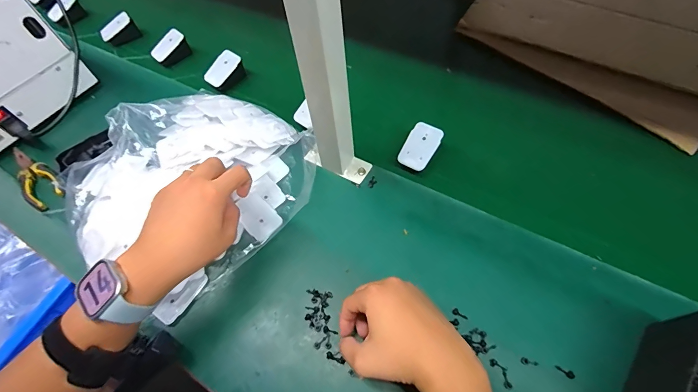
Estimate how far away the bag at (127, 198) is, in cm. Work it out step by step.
Edge pixels: (310, 131), (162, 323)
Real size parallel to the image plane ≈ 33.6 cm
Size in pixels = √((310 − 162)² + (323 − 131)²) = 242 px
Focal length ≈ 350 px
Distance from the camera = focal length × real size ÷ size in pixels = 350 × 33.6 ÷ 242 = 48.6 cm
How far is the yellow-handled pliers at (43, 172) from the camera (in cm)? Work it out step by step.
Edge pixels: (17, 148), (56, 194)
Real size parallel to the image plane ≈ 9.3 cm
Size in pixels = √((56 − 17)² + (194 − 148)²) = 60 px
Distance from the camera = focal length × real size ÷ size in pixels = 350 × 9.3 ÷ 60 = 54.3 cm
